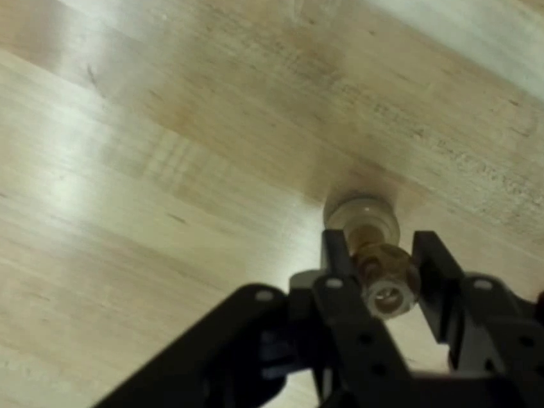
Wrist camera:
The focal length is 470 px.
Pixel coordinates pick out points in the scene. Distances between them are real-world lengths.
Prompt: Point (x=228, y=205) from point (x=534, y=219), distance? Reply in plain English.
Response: The distance is about 13.6cm.

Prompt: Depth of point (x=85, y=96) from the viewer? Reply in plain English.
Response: Its depth is about 19.5cm.

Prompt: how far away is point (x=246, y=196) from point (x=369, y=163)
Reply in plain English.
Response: Around 5.5cm.

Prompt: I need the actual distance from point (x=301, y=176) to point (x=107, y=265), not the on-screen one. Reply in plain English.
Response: It comes to 9.9cm.

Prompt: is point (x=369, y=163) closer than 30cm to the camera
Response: yes

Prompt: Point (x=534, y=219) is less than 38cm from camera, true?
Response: yes

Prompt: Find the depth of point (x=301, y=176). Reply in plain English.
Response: About 20.2cm from the camera.

